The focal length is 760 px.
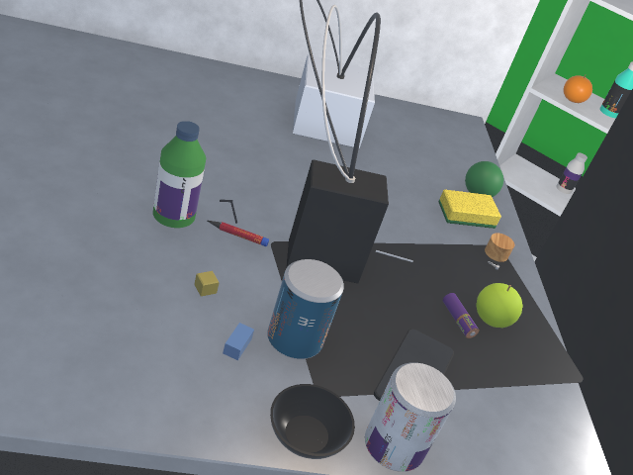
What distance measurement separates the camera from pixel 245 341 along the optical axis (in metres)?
0.93

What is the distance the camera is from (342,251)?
41.64 inches

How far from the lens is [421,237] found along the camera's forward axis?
122.3 centimetres

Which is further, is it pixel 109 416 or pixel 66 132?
pixel 66 132

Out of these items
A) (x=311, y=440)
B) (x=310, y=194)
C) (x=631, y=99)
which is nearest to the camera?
(x=311, y=440)

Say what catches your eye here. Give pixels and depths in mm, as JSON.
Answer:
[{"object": "bottle", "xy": [179, 177], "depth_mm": 1037}, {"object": "marker", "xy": [240, 233], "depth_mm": 1104}]

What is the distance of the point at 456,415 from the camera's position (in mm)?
952

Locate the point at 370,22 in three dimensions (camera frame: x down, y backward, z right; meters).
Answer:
(-0.337, -1.192, 0.085)

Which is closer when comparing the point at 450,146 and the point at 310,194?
the point at 310,194

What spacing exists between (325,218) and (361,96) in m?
0.38

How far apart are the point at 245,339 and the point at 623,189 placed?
38.25 inches

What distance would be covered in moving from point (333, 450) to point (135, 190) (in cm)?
51.2

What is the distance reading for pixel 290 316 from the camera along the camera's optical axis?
914 millimetres

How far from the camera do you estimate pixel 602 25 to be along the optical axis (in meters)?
3.21

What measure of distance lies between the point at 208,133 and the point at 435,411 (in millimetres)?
692

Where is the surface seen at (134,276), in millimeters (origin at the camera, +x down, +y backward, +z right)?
(51, -999, -240)

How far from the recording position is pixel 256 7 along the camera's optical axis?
4.728ft

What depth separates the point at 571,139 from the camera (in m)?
3.49
